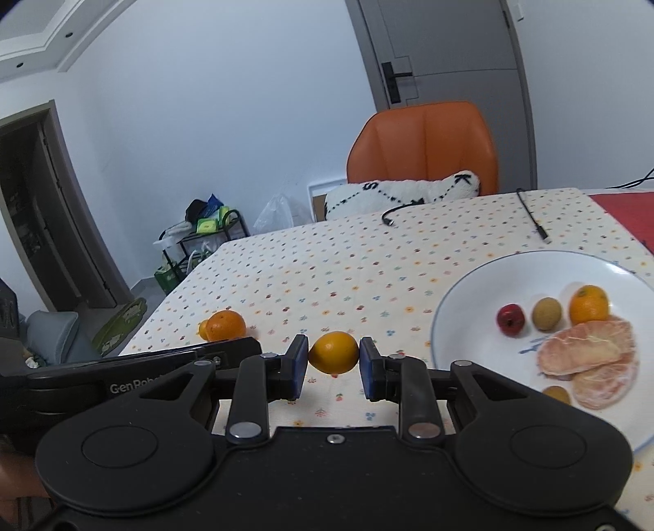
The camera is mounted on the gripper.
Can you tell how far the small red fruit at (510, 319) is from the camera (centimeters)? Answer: 20.9 cm
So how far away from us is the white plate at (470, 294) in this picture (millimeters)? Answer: 237 mm
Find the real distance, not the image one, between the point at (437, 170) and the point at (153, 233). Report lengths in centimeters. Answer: 225.0 cm
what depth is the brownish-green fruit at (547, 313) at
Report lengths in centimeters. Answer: 19.8 cm
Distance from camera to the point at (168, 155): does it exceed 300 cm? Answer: no
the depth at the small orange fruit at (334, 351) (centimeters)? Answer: 12.8 cm
